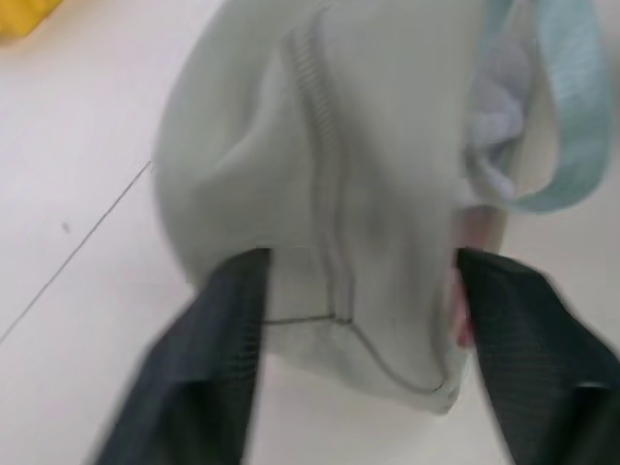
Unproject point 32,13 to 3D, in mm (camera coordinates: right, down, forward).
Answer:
(-276, -218, 434)

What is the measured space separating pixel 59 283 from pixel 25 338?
36mm

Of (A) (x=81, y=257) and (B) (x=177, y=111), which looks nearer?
(B) (x=177, y=111)

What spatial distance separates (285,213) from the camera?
105mm

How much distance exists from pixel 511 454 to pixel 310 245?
0.203ft

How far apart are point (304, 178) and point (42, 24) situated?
48.6 cm

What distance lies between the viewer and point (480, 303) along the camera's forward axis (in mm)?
86

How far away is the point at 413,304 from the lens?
0.105m

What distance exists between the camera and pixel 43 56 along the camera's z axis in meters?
0.414

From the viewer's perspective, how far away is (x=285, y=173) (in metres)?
0.099

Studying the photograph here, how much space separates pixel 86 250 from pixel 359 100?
0.250 meters

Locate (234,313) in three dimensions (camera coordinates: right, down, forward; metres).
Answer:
(-0.013, 0.014, 0.076)

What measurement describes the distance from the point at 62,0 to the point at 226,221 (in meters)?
0.498

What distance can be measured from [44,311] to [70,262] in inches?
1.30

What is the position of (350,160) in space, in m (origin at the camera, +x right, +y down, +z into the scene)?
(0.009, -0.016, 0.093)

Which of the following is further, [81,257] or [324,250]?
[81,257]

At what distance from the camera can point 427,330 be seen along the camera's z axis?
0.110 meters

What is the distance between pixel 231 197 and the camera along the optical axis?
10.2 centimetres

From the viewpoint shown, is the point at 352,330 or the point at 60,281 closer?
the point at 352,330

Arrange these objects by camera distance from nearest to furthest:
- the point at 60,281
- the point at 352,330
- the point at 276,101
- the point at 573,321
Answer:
the point at 573,321 < the point at 276,101 < the point at 352,330 < the point at 60,281

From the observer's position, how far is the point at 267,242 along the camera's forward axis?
0.109 meters

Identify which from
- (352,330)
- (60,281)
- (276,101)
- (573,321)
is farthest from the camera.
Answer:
(60,281)

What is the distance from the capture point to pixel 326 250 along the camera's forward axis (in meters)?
0.110
